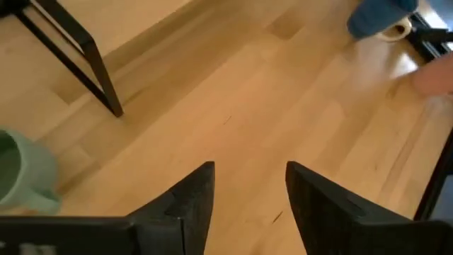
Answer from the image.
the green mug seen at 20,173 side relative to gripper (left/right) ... Left
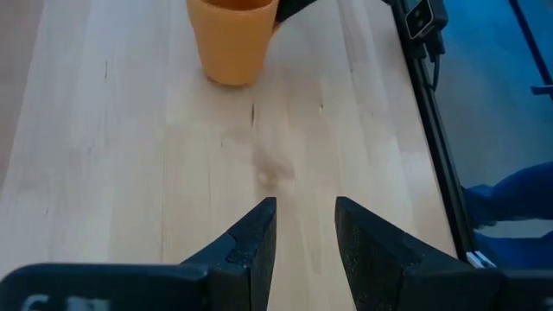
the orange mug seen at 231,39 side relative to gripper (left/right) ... Left
